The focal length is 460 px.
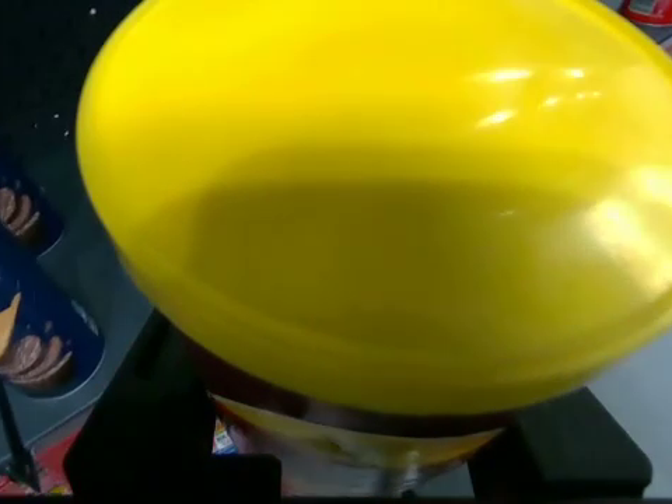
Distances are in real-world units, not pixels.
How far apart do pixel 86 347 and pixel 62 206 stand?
0.182 meters

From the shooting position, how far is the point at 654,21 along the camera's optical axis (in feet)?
1.768

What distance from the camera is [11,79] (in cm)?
39.1

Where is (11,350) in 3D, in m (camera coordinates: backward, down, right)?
(-0.227, 0.053, -0.172)

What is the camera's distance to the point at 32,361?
240 millimetres

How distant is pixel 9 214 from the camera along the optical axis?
1.059 ft

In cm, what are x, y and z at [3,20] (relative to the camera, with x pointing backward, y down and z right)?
(-36.5, -19.7, -28.2)

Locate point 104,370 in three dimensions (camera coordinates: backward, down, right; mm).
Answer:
(-296, 81, -157)

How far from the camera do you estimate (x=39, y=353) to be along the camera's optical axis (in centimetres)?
24.1

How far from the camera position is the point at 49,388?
0.875 ft

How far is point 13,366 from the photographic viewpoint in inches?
9.28

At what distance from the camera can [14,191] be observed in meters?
0.322

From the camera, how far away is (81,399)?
11.11 inches
